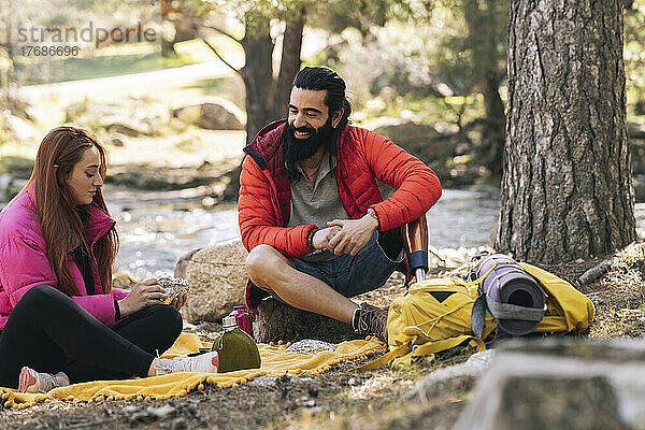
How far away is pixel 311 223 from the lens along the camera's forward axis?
3.91 m

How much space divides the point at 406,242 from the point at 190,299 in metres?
1.73

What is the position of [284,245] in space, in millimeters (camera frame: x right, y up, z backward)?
(-181, -146, -3633)

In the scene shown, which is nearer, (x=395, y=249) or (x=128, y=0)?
(x=395, y=249)

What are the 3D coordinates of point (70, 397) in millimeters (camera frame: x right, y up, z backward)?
(-966, -698, -2928)

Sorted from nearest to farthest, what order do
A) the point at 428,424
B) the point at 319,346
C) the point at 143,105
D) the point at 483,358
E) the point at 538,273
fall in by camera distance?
the point at 428,424
the point at 483,358
the point at 538,273
the point at 319,346
the point at 143,105

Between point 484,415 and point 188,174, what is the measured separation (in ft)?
42.0

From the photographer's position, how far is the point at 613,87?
455 cm

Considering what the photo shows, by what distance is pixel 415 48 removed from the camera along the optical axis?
1611cm

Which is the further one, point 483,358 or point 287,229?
point 287,229

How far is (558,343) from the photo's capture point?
5.27 feet

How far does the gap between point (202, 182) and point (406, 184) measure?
9.69 m

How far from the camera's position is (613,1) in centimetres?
454

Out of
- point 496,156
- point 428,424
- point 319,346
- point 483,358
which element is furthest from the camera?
point 496,156

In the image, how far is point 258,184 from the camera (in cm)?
381

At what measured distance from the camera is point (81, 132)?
10.7ft

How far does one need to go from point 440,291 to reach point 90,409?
142 centimetres

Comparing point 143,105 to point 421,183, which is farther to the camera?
point 143,105

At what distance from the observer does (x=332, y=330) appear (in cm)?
399

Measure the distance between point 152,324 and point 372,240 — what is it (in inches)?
46.5

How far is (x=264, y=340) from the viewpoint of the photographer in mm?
4020

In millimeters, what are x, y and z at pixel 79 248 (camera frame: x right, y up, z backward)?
(-1055, -147, -3312)

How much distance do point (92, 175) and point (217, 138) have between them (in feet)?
45.9
